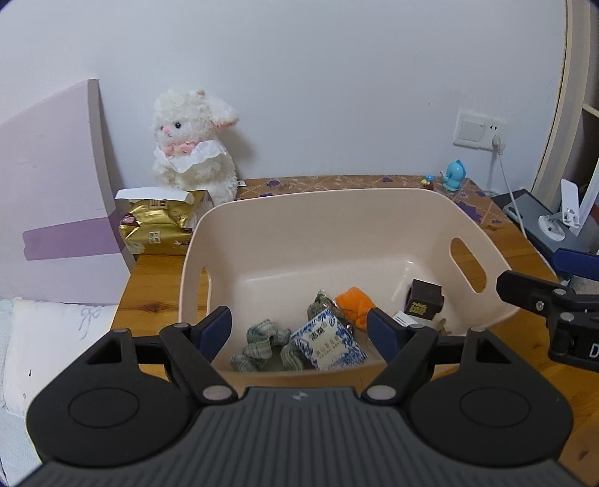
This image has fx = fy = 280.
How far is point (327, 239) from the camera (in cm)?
35.3
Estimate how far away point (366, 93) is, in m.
0.496
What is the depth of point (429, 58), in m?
0.443
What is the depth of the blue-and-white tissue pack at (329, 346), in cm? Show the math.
Real size: about 4.8 cm
Edges: (310, 362), (349, 330)
Apparent size = sqrt((349 - 310)^2 + (362 - 330)^2) = 50 px
Distance = focal length * real size / apparent size = 280 * 4.8 / 50 = 26.9 cm
